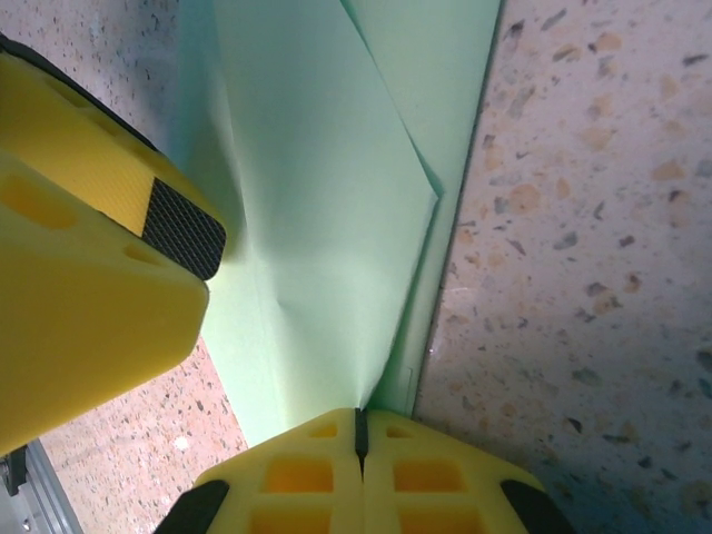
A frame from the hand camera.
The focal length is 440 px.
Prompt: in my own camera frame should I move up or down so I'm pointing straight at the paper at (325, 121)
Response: To aim directly at the paper at (325, 121), the end effector must shift, in its own camera frame, up.

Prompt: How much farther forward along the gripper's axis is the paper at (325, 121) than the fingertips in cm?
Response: Along the tool axis, the paper at (325, 121) sits beyond the tool tip by 2.5 cm.

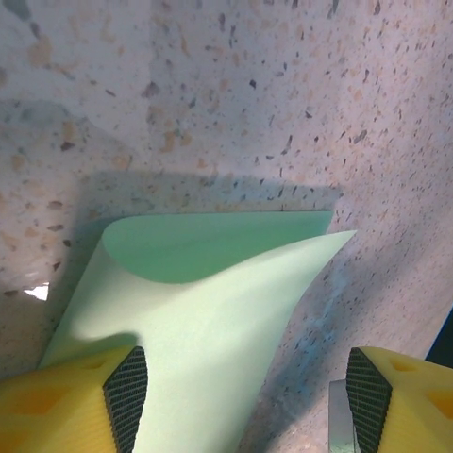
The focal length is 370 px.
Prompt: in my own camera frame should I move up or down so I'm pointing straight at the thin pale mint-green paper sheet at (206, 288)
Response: To aim directly at the thin pale mint-green paper sheet at (206, 288), the end effector must shift, in its own camera frame, up.

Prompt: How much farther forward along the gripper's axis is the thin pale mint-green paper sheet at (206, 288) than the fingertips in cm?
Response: Along the tool axis, the thin pale mint-green paper sheet at (206, 288) sits beyond the tool tip by 1.7 cm.

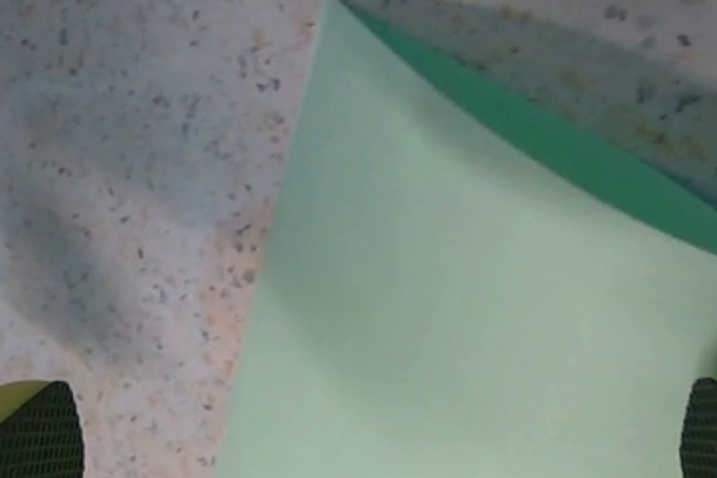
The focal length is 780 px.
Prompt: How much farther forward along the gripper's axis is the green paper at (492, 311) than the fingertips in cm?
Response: Along the tool axis, the green paper at (492, 311) sits beyond the tool tip by 2.8 cm.

